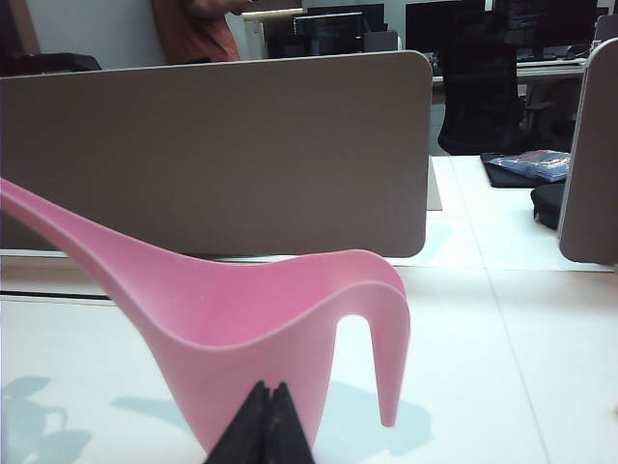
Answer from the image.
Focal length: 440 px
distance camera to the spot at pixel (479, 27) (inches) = 102
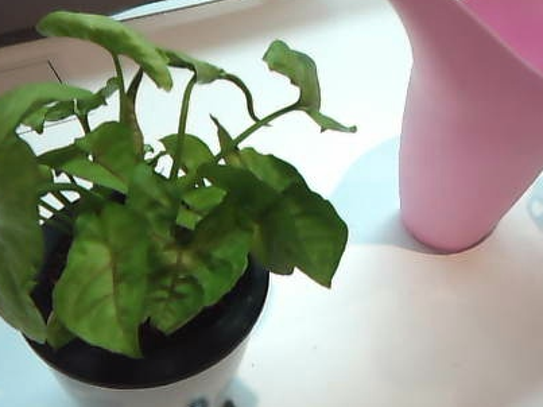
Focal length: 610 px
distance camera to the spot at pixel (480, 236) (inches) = 20
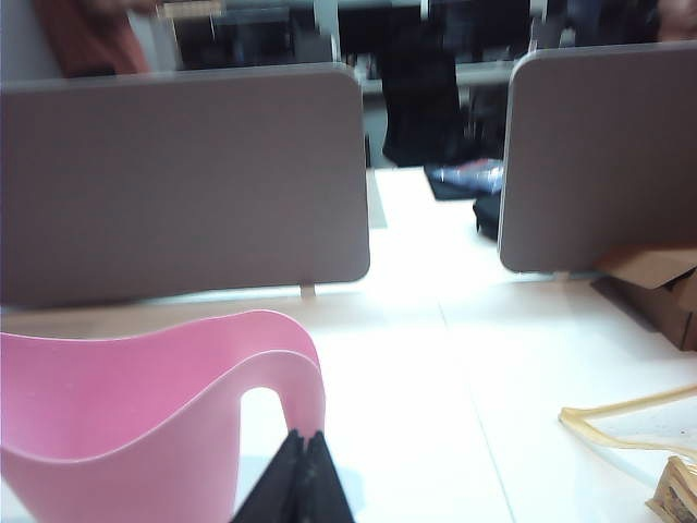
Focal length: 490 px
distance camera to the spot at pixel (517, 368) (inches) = 24
